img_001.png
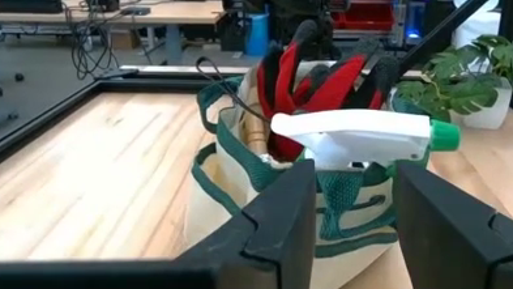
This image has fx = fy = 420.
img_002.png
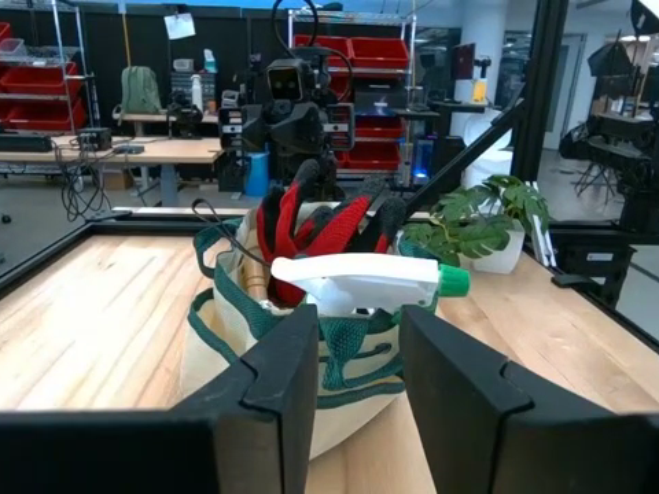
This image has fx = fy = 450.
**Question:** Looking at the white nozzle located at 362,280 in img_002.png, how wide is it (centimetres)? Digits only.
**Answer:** 3

